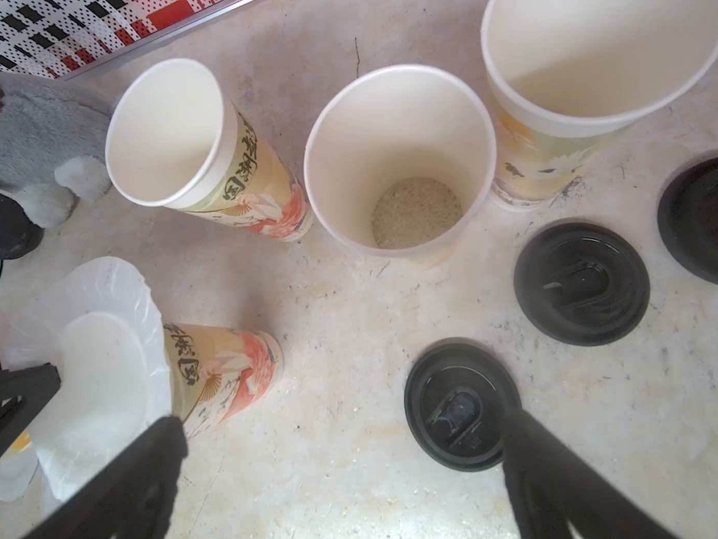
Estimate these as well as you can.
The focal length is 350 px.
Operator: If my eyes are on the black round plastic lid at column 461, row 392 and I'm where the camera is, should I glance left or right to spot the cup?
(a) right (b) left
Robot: a
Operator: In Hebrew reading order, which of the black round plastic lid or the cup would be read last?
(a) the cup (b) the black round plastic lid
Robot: b
